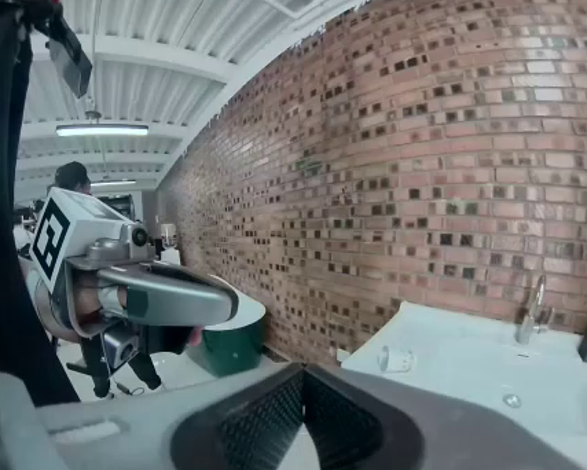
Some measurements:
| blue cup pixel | blue cup not found |
